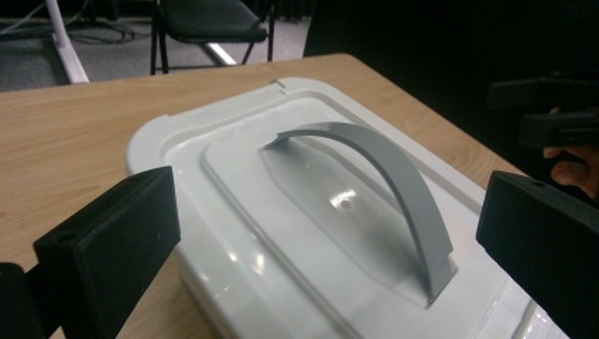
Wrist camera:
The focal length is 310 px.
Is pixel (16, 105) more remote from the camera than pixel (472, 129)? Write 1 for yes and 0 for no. 0
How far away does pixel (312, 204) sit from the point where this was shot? 6.7 in
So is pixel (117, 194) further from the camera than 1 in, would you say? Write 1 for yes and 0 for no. 1
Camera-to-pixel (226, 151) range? 7.4 in
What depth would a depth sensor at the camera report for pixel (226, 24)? 44.2 in
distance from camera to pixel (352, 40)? 58.8 in
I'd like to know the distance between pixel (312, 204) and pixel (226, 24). 44.6 in
